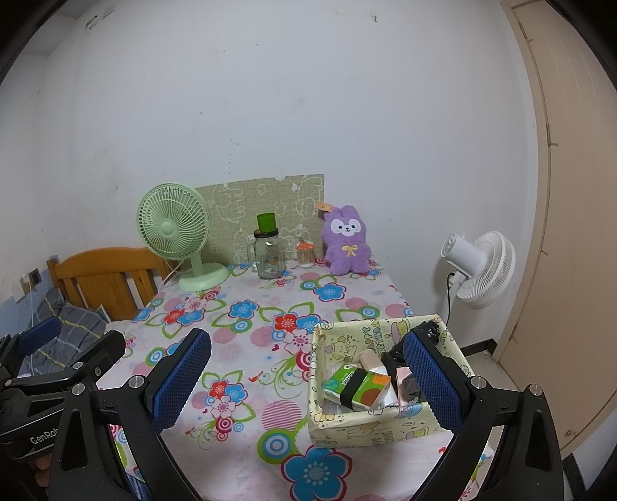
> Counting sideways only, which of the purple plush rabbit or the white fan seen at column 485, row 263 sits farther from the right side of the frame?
The purple plush rabbit
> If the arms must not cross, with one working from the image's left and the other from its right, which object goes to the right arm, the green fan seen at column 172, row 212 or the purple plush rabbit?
The purple plush rabbit
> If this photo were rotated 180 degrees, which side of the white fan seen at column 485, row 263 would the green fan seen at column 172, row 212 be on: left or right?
Right
